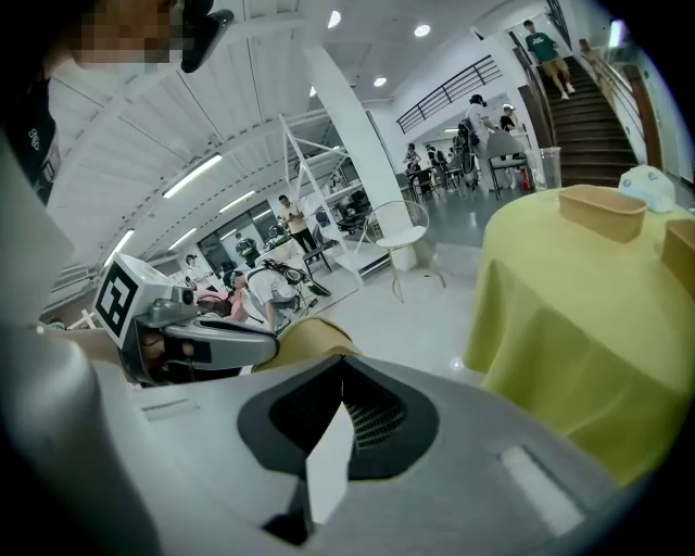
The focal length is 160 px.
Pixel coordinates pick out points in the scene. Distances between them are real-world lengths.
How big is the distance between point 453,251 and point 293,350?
136.7 cm

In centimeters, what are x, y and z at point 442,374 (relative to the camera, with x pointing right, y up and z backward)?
(47.3, -48.5, -66.6)

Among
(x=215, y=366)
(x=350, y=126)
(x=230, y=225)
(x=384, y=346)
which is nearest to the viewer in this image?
(x=215, y=366)

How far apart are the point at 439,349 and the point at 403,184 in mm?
3535

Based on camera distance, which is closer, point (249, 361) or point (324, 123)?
point (249, 361)

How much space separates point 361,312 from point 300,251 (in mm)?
1840

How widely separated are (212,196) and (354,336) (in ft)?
16.559

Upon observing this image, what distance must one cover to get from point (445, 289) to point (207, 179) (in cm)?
470.2

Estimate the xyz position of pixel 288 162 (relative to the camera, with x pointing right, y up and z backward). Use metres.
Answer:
(-0.859, 1.683, -2.082)

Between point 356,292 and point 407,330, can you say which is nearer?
point 407,330

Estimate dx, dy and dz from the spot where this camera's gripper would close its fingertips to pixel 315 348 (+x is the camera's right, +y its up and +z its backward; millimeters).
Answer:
(-21, -14, -37)

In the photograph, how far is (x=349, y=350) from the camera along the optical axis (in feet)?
0.484

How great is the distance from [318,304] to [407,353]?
1.250m

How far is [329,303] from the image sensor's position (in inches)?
71.87

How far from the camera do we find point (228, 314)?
1724 millimetres

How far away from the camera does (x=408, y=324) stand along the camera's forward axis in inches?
41.75

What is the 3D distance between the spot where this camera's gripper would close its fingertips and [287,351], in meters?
0.066

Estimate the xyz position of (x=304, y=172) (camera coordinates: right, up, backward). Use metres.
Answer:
(-0.460, 1.147, -1.616)

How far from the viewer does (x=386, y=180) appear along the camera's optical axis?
1402 millimetres

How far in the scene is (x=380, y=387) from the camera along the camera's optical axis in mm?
67

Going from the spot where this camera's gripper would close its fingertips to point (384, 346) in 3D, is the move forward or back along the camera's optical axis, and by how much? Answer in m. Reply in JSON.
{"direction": "forward", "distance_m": 0.881}

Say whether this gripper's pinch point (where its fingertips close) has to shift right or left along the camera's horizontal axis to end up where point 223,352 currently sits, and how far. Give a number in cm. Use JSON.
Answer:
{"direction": "left", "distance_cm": 9.5}

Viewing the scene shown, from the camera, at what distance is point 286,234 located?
3091mm

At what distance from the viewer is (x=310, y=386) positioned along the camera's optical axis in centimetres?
7.2

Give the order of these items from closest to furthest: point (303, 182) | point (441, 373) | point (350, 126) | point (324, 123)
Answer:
point (441, 373)
point (350, 126)
point (324, 123)
point (303, 182)

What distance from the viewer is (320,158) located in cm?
144.9

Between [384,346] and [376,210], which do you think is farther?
[376,210]
